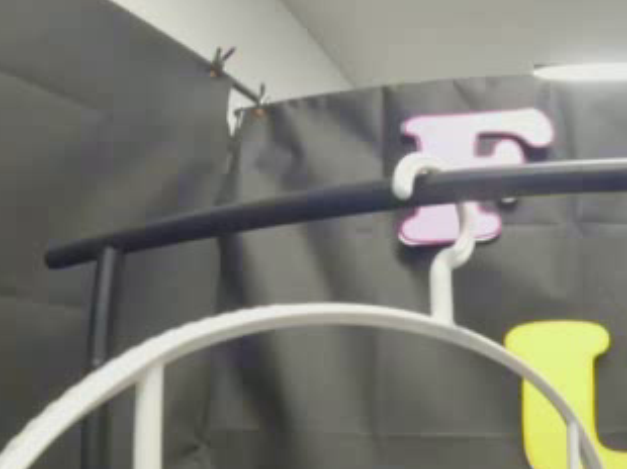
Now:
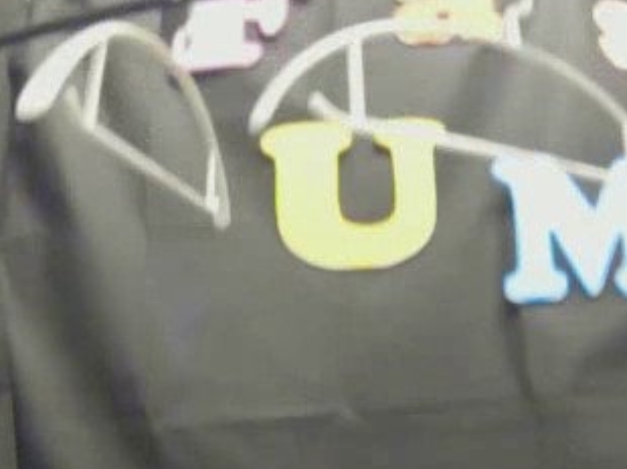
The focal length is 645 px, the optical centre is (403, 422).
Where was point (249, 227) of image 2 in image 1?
[491, 444]
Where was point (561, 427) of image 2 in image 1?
out of view
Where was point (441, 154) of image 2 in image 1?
out of view
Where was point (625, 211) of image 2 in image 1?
out of view
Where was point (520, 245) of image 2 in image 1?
out of view
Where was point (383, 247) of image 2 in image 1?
out of view
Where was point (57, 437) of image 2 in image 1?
out of view
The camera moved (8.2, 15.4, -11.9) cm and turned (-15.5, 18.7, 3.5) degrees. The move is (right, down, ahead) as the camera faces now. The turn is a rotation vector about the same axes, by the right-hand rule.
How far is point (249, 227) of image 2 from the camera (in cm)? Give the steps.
Match in image 1: (491, 444)
Lens distortion: too large to triangulate
Depth ≈ 100.2 cm
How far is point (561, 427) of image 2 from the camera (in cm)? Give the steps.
Match in image 1: out of view, so can't triangulate
Depth ≈ 103.0 cm
